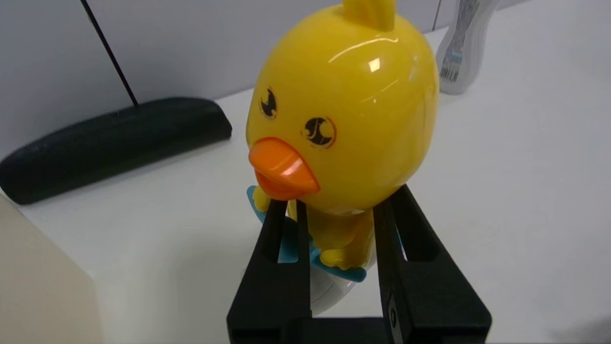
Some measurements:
Q1. The point at x=602, y=244 or the black case at x=109, y=143, which one's closer?
A1. The point at x=602, y=244

Q2. Q: distance between the point at x=340, y=117 and the black case at x=109, y=143? In centimeters, please. Roughly is fine.
A2. 28 cm

Q3. What's the z-distance of the point at x=12, y=163 from the camera? In centimeters, please. Roughly is fine.
A3. 26 cm

Q4. Is the point at x=496, y=60 nearer the camera than the point at x=128, y=179 is?
A4. No

Q5. Camera-wise, the point at x=571, y=134 or the point at x=340, y=117, which is closer?
A5. The point at x=340, y=117

